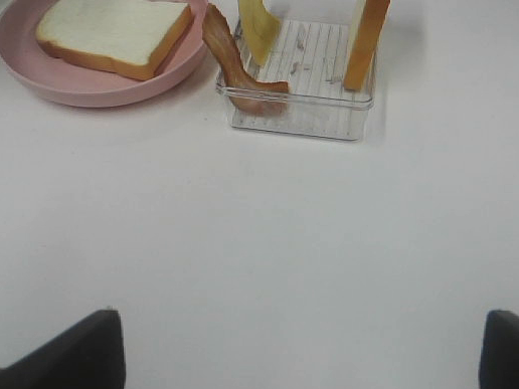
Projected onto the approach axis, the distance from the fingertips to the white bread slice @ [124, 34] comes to 41 centimeters.
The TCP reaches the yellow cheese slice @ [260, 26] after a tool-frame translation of 3 centimeters to the left, 7 centimeters up and 43 centimeters forward.
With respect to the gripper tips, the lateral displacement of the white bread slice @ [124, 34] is 16 centimeters to the left.
